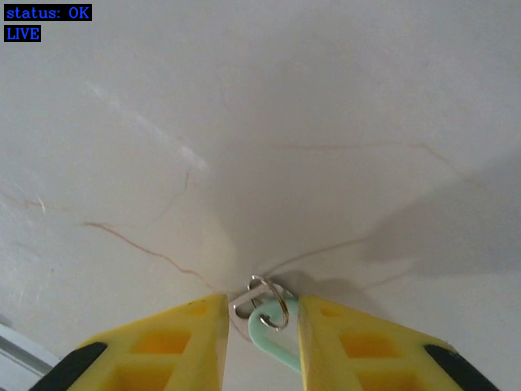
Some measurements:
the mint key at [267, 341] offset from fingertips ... right 0.2 cm, down 2.2 cm, forward 0.7 cm
